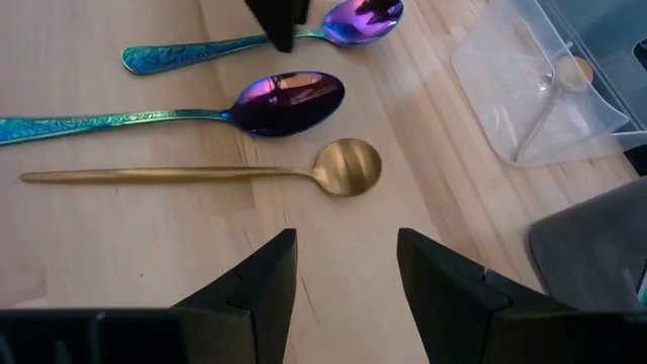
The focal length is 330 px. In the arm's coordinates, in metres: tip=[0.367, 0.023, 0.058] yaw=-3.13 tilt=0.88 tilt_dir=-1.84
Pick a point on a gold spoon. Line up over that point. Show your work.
Gold spoon: at (347, 170)
Going straight down, the gripper lands at: (298, 278)
Offset right in the picture ≈ 0.023 m
Offset up in the picture ≈ 0.059 m
Picture right, in the arm's axes = (cos(yaw), sin(yaw)) = (cos(-3.13), sin(-3.13)) = (-1.000, -0.012)
Picture up, in the arm's axes = (-sin(yaw), cos(yaw)) = (0.012, -1.000)
Move = offset right × picture right + offset up × picture up = 0.023 × (-1.000, -0.012) + 0.059 × (0.012, -1.000) = (-0.022, -0.059) m
New position = tip + move = (0.367, 0.023) + (-0.022, -0.059) = (0.345, -0.036) m
Distance to move = √((-0.022)² + (-0.059)²) = 0.063 m
Lined up to begin with (within 0.02 m)? 0.063 ≥ 0.02, so no
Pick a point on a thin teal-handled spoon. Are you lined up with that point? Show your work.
Thin teal-handled spoon: at (360, 20)
Going straight down, the gripper lands at: (298, 278)
Offset right in the picture ≈ 0.035 m
Offset up in the picture ≈ 0.186 m
Picture right, in the arm's axes = (cos(yaw), sin(yaw)) = (cos(-3.13), sin(-3.13)) = (-1.000, -0.012)
Picture up, in the arm's axes = (-sin(yaw), cos(yaw)) = (0.012, -1.000)
Move = offset right × picture right + offset up × picture up = 0.035 × (-1.000, -0.012) + 0.186 × (0.012, -1.000) = (-0.033, -0.186) m
New position = tip + move = (0.367, 0.023) + (-0.033, -0.186) = (0.334, -0.163) m
Distance to move = √((-0.033)² + (-0.186)²) = 0.189 m
Lined up (within 0.02 m)? 0.189 ≥ 0.02, so no
